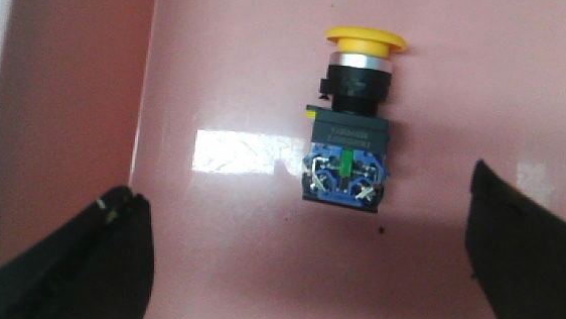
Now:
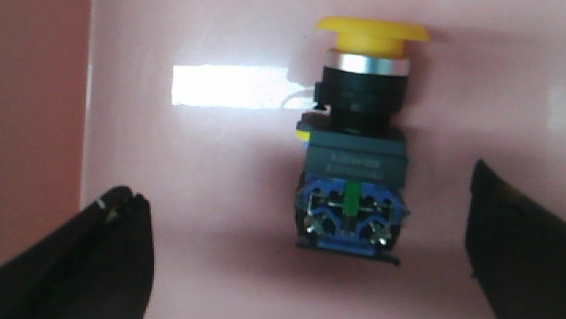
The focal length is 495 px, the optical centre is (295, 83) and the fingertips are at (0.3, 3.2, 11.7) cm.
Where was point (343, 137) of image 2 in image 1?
[341, 115]
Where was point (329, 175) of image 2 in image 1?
[329, 143]
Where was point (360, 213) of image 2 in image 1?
[352, 174]
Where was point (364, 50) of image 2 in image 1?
[358, 50]
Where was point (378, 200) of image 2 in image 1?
[365, 164]
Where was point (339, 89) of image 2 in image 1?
[340, 79]
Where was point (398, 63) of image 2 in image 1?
[384, 62]
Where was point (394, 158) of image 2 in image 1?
[378, 132]
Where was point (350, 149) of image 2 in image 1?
[346, 124]
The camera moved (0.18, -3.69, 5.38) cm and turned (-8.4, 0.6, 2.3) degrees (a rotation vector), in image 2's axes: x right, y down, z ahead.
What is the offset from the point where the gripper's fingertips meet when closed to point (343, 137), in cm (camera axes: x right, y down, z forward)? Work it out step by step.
Same point in image 1: (341, 115)
Lens distortion: small
Without the rotation = (341, 115) rotated by (8.4, -0.6, -2.3) degrees = (336, 41)
Parallax in y = 41 - 137 = -96 px
Pixels from centre = 41 - 83 = -42 px
Depth = (focal length × move down - pixels from centre × move ahead) / parallax = (495 × (-3.69) - (-42) × 5.38) / (-96) = (-1826.55 - (-225.96)) / (-96) = -1600.59 / (-96) = 16.7 cm
Right of the camera = (x - centre x) × depth / focal length = (343 - 295) × 16.7 / 495 = 1.6 cm
Down from the camera = (y - centre y) × depth / focal length = (137 - 83) × 16.7 / 495 = 1.8 cm
Offset = (right, down, depth) - fingertips = (1.6, 1.8, 16.7) - (0.3, 3.2, 11.7) = (1.3, -1.4, 5.0) cm
Between the fingers? no
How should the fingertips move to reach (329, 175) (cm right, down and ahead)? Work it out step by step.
Same point in image 1: (329, 143)
Lens distortion: small
Without the rotation = (329, 143) rotated by (8.4, -0.6, -2.3) degrees = (324, 69)
Parallax in y = 69 - 175 = -106 px
Pixels from centre = 69 - 83 = -14 px
Depth = (focal length × move down - pixels from centre × move ahead) / parallax = (495 × (-3.69) - (-14) × 5.38) / (-106) = (-1826.55 - (-75.32)) / (-106) = -1751.23 / (-106) = 16.5 cm
Right of the camera = (x - centre x) × depth / focal length = (329 - 295) × 16.5 / 495 = 1.1 cm
Down from the camera = (y - centre y) × depth / focal length = (175 - 83) × 16.5 / 495 = 3.1 cm
Offset = (right, down, depth) - fingertips = (1.1, 3.1, 16.5) - (0.3, 3.2, 11.7) = (0.8, -0.1, 4.8) cm
Between the fingers? no
